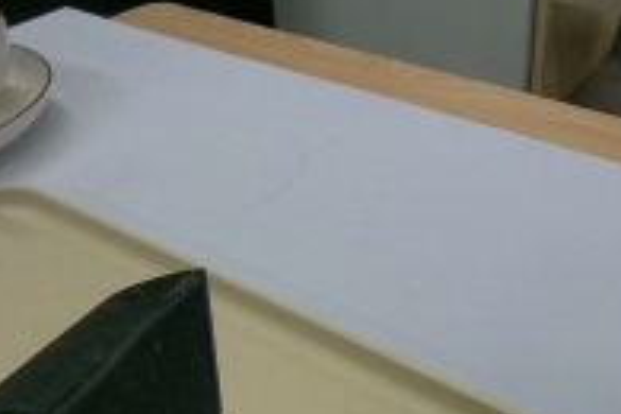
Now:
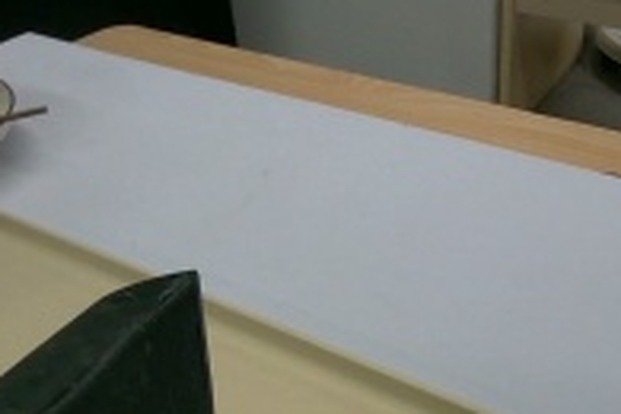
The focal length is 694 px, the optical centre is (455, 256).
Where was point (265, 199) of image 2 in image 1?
[303, 186]
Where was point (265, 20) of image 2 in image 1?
[300, 1]
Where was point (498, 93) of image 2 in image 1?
[530, 83]
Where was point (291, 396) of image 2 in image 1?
[327, 394]
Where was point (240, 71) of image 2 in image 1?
[278, 53]
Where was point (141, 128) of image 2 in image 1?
[177, 108]
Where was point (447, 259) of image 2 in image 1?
[489, 256]
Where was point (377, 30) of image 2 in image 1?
[410, 15]
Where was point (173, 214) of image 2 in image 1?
[208, 198]
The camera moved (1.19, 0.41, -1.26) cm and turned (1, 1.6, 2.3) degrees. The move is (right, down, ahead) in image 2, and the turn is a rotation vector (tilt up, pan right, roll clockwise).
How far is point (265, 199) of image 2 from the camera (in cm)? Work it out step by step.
Same point in image 1: (303, 186)
Lens distortion: small
Without the rotation = (303, 186) rotated by (-1, -1.6, -2.3) degrees = (280, 204)
Disparity in x = 280 − 265 = 15 px
Pixels from centre = 280 − 455 = -175 px
Depth = (focal length × move right − pixels from centre × move ahead) / disparity = (694 × 1.19 − (-175) × (-1.26)) / 15 = (825.86 − 220.5) / 15 = 605.36 / 15 = 40.4 cm
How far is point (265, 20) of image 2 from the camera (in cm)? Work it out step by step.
Same point in image 1: (300, 1)
Lens distortion: small
Without the rotation = (300, 1) rotated by (-1, -1.6, -2.3) degrees = (271, 20)
Disparity in x = 271 − 265 = 6 px, too small to triangulate
Depth by eye ≈ 168.2 cm
